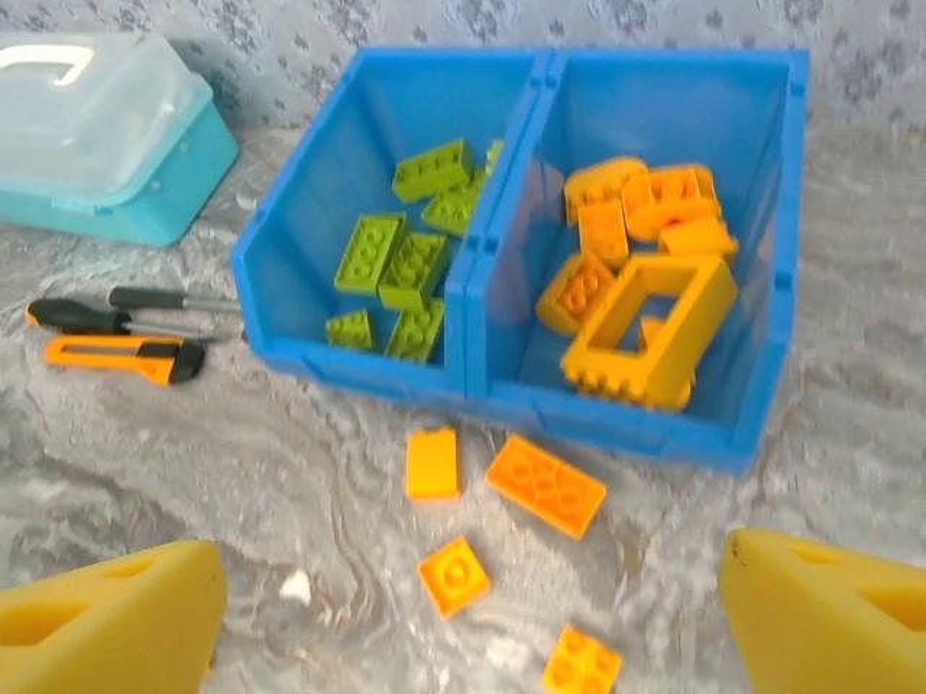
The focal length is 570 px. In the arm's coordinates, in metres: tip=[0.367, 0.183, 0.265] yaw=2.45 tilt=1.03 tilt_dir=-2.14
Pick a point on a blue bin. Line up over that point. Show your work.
Blue bin: at (622, 420)
Spot straight below the gripper: (564, 664)
Gap right in the picture ≈ 0.045 m
Gap up in the picture ≈ 0.109 m
Picture right, in the arm's axes = (cos(yaw), sin(yaw)) = (cos(2.45), sin(2.45)) = (-0.770, 0.638)
Picture up, in the arm's axes = (-sin(yaw), cos(yaw)) = (-0.638, -0.770)
Move = gap right × picture right + gap up × picture up = 0.045 × (-0.770, 0.638) + 0.109 × (-0.638, -0.770) = (-0.104, -0.055) m
New position = tip + move = (0.367, 0.183) + (-0.104, -0.055) = (0.263, 0.128) m
Distance to move = √((-0.104)² + (-0.055)²) = 0.118 m
Lined up before moving (within 0.02 m)? 0.118 ≥ 0.02, so no
